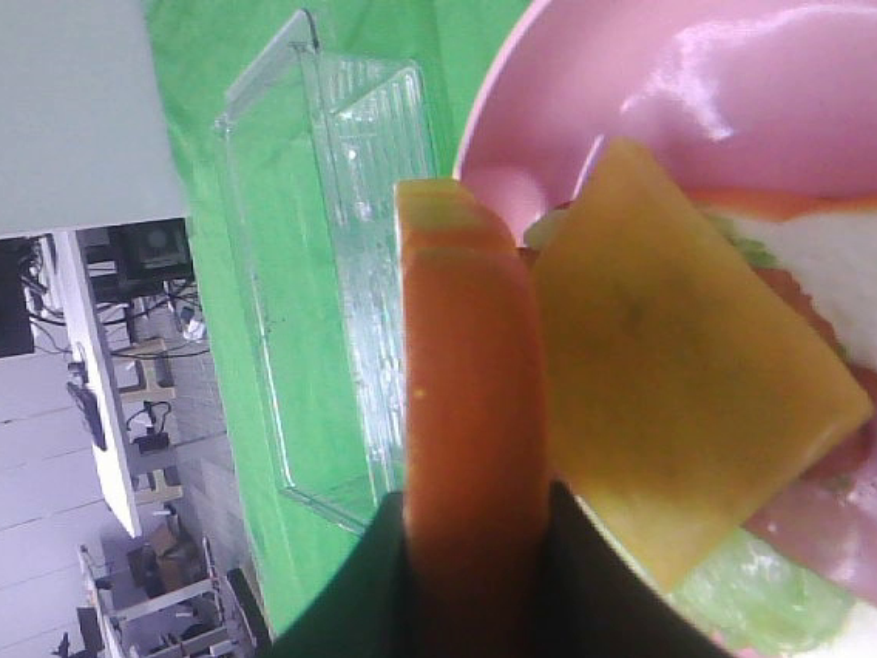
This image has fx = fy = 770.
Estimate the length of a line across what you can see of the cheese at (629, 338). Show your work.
Physical size ≈ 7.5 cm
Opposite edges: (548, 247), (769, 495)
Size in pixels = √((769 - 548)² + (495 - 247)²) = 332 px
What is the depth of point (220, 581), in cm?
357.7
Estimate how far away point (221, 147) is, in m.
0.378
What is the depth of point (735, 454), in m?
0.153
